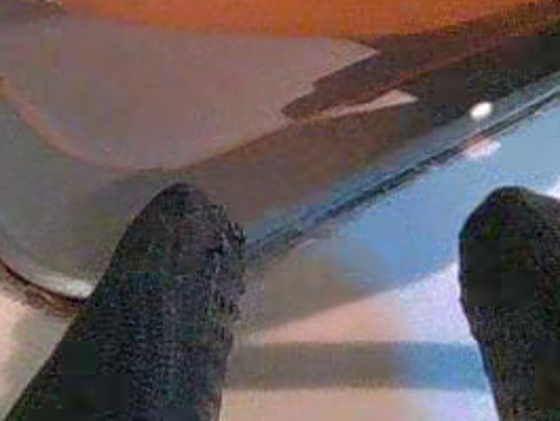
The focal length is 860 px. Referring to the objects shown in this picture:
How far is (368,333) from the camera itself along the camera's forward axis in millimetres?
133

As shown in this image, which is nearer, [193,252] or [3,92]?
[193,252]

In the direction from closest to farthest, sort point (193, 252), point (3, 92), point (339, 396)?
point (193, 252)
point (339, 396)
point (3, 92)

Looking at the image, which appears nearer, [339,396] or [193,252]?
[193,252]

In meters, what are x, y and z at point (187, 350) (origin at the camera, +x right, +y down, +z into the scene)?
(-0.008, 0.012, 0.072)

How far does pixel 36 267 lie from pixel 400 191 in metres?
0.07

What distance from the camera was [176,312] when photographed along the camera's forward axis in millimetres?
75

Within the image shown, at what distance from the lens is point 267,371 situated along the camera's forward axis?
0.12 meters

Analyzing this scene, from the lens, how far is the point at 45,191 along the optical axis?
139 millimetres

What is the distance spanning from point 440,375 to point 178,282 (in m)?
0.06

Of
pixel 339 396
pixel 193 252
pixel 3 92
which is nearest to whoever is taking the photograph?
pixel 193 252

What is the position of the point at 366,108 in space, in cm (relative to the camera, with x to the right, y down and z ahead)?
(1.7, -2.0, 16.8)

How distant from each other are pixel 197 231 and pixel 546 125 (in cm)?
12.1

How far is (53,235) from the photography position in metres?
0.13

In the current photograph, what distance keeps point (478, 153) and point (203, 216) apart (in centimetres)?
9.5

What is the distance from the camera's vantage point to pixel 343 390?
0.12 meters

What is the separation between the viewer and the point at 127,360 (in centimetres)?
6.9

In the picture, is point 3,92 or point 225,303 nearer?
point 225,303

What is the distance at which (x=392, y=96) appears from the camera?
0.570 feet

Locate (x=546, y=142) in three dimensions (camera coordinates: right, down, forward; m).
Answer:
(0.057, -0.014, 0.182)

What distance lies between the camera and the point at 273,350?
0.417ft

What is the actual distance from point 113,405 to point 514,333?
0.04 m
